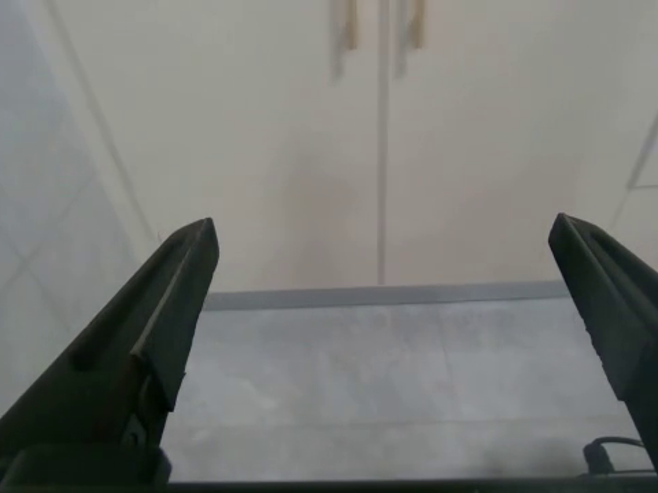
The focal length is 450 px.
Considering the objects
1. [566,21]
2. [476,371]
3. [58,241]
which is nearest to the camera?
[566,21]

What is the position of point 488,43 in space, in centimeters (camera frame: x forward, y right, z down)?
(56.4, 20.4, -26.1)

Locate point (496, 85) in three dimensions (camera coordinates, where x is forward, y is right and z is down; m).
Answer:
(0.599, 0.228, -0.220)

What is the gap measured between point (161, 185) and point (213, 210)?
88 millimetres

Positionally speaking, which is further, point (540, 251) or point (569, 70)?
point (540, 251)

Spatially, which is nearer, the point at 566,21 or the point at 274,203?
the point at 566,21

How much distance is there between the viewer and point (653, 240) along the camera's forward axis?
30.42 inches

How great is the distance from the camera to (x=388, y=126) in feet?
2.111

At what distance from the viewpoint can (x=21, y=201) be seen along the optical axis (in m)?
0.557

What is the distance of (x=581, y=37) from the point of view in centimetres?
55.6

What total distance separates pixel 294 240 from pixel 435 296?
0.349 meters

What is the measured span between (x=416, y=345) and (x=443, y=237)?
0.788 feet

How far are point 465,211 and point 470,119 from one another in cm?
16.6

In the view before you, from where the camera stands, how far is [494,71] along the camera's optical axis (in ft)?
1.930

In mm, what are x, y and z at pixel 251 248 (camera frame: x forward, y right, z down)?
(804, -139, 4)

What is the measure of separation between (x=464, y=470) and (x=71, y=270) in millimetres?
665

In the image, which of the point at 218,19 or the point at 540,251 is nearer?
the point at 218,19

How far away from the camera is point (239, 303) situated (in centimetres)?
96.7

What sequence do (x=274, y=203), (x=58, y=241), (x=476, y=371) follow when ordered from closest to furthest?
(x=58, y=241)
(x=274, y=203)
(x=476, y=371)

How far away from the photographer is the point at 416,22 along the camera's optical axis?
548 millimetres

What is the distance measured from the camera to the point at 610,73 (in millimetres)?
585

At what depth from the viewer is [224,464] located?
728mm

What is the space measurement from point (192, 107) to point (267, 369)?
0.495 metres
